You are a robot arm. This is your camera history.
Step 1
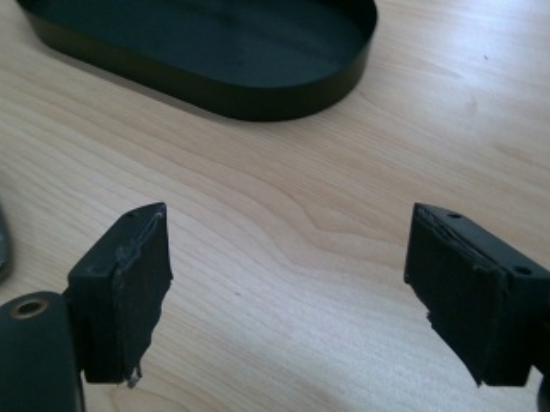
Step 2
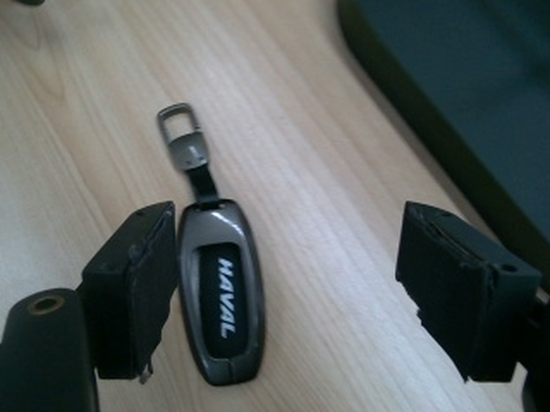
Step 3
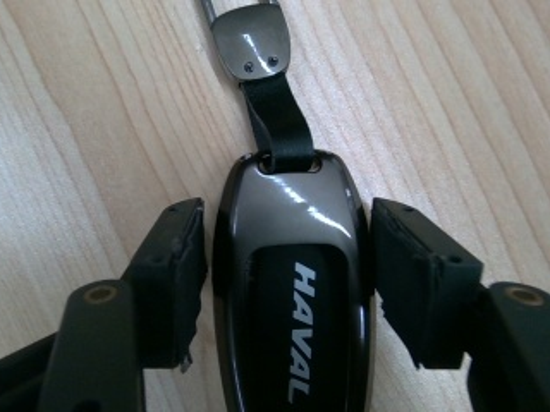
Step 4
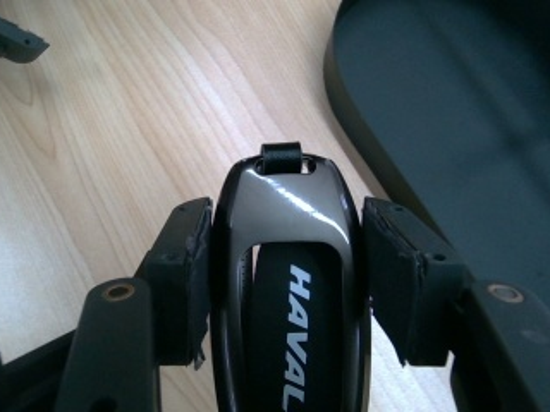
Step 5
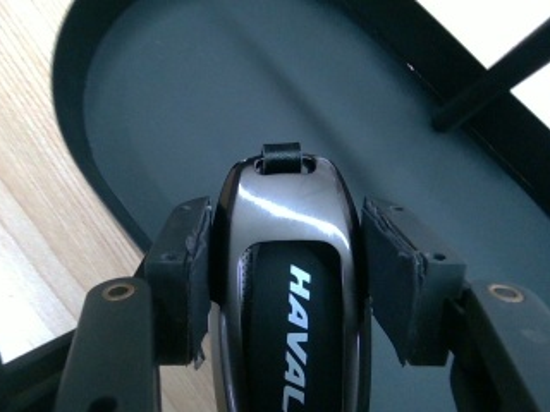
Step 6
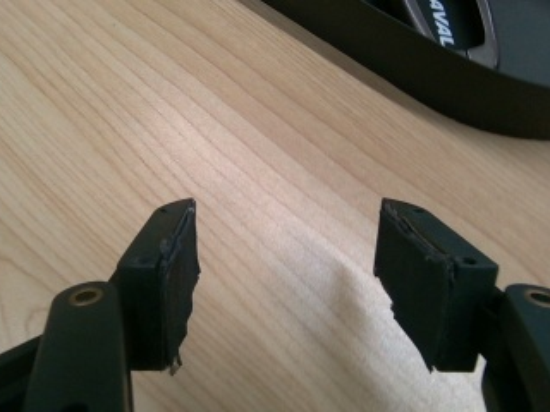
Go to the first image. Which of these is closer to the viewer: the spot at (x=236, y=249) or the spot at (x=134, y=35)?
The spot at (x=236, y=249).

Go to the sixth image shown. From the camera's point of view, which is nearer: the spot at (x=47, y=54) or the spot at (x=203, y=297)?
The spot at (x=203, y=297).

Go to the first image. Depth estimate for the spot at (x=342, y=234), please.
Approx. 0.205 metres.

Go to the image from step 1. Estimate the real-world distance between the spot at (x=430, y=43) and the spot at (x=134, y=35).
Approx. 0.231 metres.

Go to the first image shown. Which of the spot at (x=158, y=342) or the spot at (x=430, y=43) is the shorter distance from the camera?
The spot at (x=158, y=342).

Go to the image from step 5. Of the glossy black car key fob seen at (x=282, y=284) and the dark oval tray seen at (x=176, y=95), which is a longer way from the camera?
The dark oval tray.

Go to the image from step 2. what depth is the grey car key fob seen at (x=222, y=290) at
Approx. 0.179 metres.

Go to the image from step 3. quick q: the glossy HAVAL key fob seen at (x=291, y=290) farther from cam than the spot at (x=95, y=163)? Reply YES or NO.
NO.

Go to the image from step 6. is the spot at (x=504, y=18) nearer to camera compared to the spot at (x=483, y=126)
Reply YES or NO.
NO.

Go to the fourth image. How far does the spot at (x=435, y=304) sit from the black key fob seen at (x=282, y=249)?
Approx. 0.035 metres.

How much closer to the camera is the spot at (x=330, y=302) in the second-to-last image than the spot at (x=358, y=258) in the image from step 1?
0.112 metres.

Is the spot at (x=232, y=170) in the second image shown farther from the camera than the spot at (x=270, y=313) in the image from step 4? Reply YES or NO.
YES.

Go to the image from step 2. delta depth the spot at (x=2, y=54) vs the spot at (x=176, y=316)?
Approx. 0.032 metres.

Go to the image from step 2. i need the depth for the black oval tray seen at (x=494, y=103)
Approx. 0.230 metres.

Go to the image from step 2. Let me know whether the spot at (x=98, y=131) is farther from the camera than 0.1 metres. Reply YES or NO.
YES.

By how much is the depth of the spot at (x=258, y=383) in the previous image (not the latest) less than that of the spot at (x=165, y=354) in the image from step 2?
0.101 metres.

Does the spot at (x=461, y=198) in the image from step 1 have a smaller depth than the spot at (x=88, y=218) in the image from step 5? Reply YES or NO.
NO.

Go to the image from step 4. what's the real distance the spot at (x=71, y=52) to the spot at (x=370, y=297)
Approx. 0.247 metres.

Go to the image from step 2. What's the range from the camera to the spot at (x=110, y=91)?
Approx. 0.219 metres.

